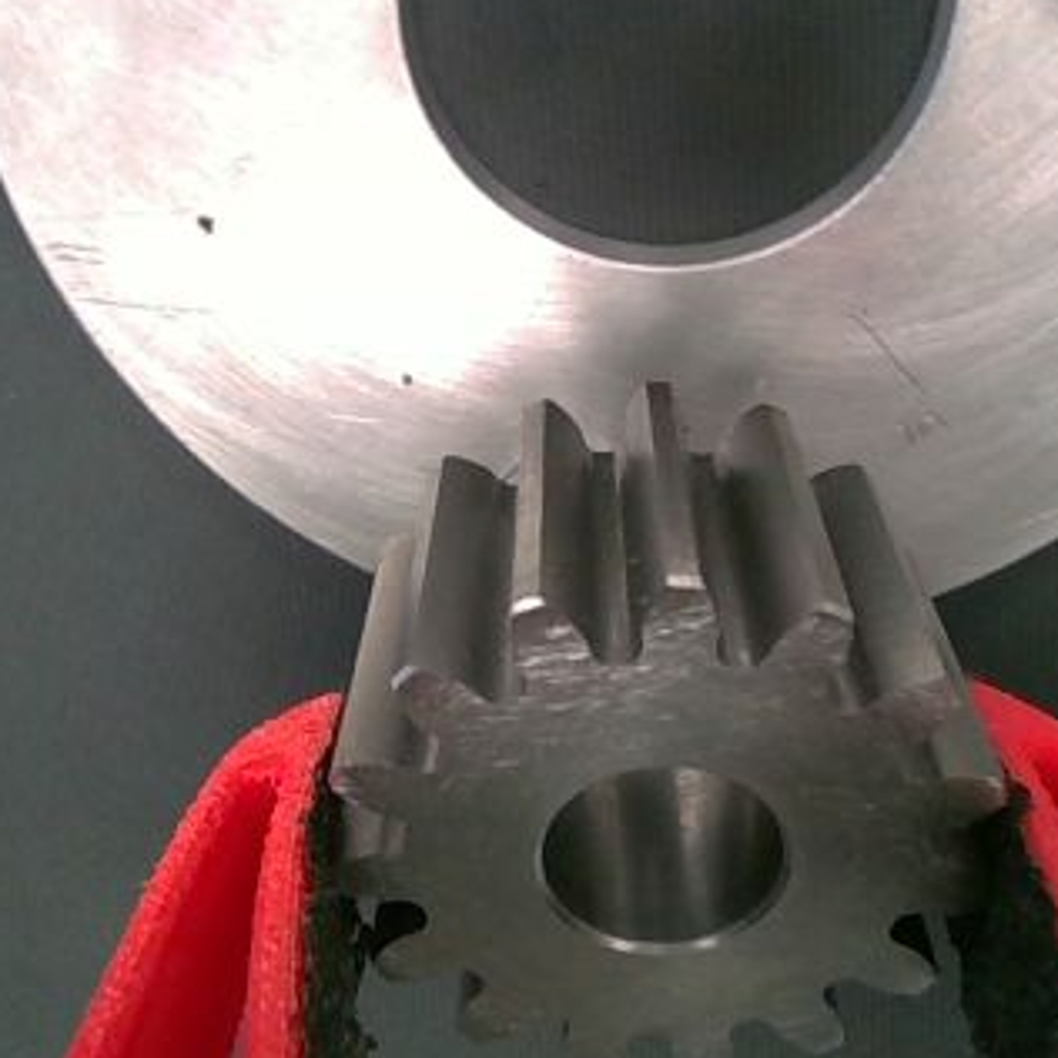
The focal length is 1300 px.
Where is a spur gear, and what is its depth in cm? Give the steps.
Location: (664, 758)
Edges: (360, 662), (982, 814)
Size in the image = √((982 - 360)² + (814 - 662)²) = 640 px
True size ≈ 3.9 cm
Depth = focal length × true size / size in the image = 1300 × 3.9 / 640 = 7.9 cm
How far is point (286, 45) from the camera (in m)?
0.12
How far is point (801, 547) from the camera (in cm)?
7.8
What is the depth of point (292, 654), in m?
0.15
